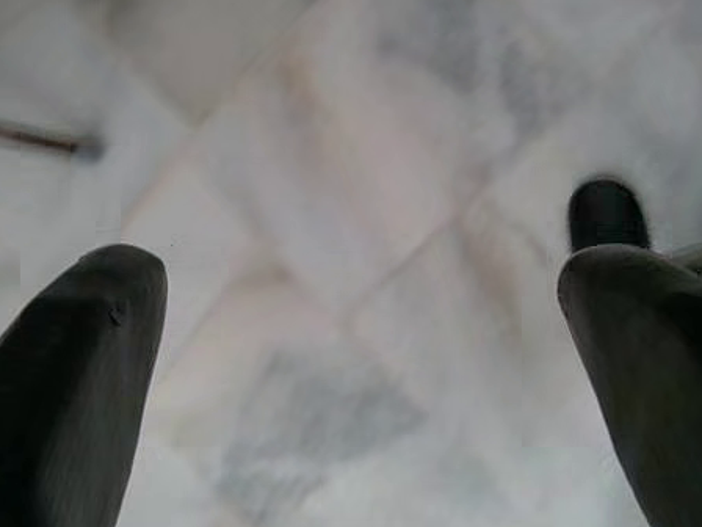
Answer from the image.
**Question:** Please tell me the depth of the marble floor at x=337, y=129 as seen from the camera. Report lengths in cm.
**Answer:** Somewhere near 66.4cm.

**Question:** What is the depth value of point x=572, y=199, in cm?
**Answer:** It's 62.2cm away.

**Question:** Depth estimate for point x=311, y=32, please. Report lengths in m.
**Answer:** Roughly 0.666m.

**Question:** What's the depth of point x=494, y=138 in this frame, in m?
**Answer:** Looks like 0.632m.

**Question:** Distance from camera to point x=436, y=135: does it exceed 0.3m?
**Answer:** Yes.

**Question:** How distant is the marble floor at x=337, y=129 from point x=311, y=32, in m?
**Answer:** roughly 0.111m

